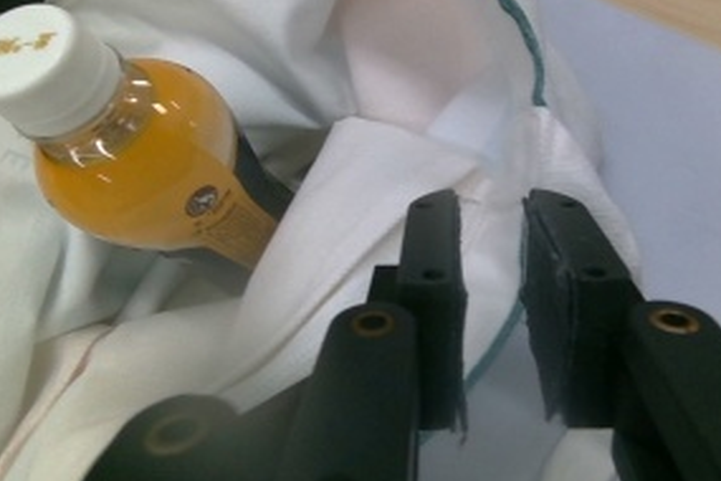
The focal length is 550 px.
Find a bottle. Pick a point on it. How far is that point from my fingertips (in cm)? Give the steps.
Where the fingertips would meet: pixel (488, 233), depth ~ 11.2 cm
Bottle: pixel (153, 178), depth ~ 15.7 cm
Ahead = object depth - fingertip depth = 15.7 - 11.2 = 4.5 cm
Right of the fingertips ~ -9.2 cm
Down from the fingertips ~ -1.3 cm
Total distance = sqrt(ahead**2 + right**2 + down**2) = sqrt(4.5**2 + (-9.2)**2 + (-1.3)**2) = 10.3 cm
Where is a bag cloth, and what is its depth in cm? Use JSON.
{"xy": [332, 3], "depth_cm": 23.8}
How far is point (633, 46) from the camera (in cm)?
31.6
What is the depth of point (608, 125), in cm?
29.6
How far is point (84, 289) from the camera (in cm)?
22.7
